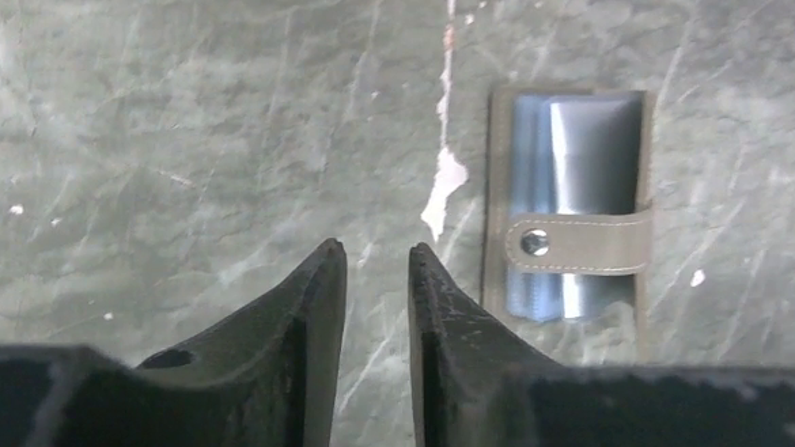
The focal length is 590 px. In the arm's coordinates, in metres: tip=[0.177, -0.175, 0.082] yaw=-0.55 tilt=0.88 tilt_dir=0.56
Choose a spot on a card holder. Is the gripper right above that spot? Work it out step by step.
Card holder: pixel (568, 171)
Where the gripper would land: (285, 207)
Error right in the image ≈ 0.123 m
Error up in the image ≈ 0.010 m
Image right, in the arm's axes = (cos(yaw), sin(yaw)) = (cos(-0.55), sin(-0.55)) = (0.853, -0.523)
Image up, in the arm's axes = (-sin(yaw), cos(yaw)) = (0.523, 0.853)
Move = error right · image right + error up · image up = 0.123 · (0.853, -0.523) + 0.010 · (0.523, 0.853) = (0.110, -0.056) m
New position = tip + move = (0.177, -0.175) + (0.110, -0.056) = (0.287, -0.231) m
Length of the move = √(0.110² + (-0.056)²) = 0.123 m
Lined up (within 0.02 m)? 0.123 ≥ 0.02, so no
